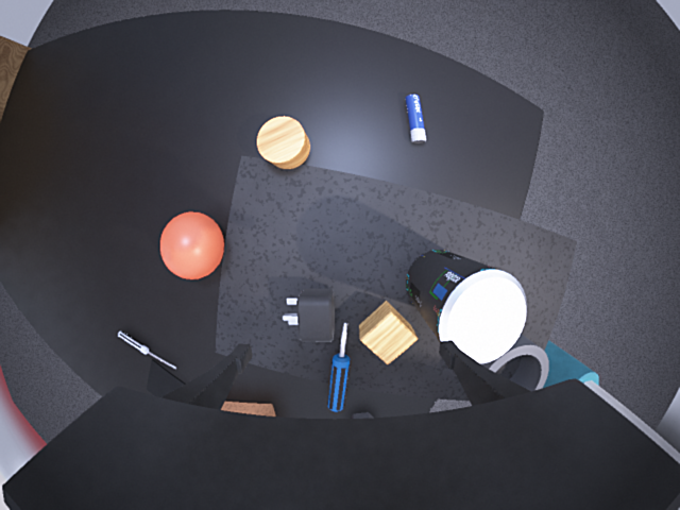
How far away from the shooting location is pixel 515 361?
0.917 ft

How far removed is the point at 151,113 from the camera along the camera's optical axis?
26.1 cm

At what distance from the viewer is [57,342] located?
0.32m

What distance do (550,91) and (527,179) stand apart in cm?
130.1

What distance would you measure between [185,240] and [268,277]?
0.10 m

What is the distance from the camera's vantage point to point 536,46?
0.87 metres

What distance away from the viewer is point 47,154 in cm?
27.5

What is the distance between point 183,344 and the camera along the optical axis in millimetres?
298

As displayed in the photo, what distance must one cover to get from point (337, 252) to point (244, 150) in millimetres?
147

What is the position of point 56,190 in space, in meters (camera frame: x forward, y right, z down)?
(0.282, -0.494, -0.112)

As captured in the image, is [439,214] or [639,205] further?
[639,205]

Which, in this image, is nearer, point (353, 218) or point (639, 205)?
point (353, 218)

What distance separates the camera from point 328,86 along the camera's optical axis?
25.1 cm

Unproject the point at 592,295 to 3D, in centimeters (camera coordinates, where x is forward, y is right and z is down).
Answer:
(103.0, 137.9, 22.4)

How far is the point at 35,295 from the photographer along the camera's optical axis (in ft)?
1.03

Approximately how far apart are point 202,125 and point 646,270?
2.33 metres

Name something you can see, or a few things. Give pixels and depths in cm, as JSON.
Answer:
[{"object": "plug", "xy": [313, 315], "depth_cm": 23.9}, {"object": "can", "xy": [468, 303], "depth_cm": 14.9}, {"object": "cube", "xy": [387, 333], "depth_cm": 24.0}, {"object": "screwdriver", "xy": [339, 376], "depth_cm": 27.0}, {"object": "cylinder", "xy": [284, 142], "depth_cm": 22.8}, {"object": "battery", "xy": [415, 119], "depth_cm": 23.8}]
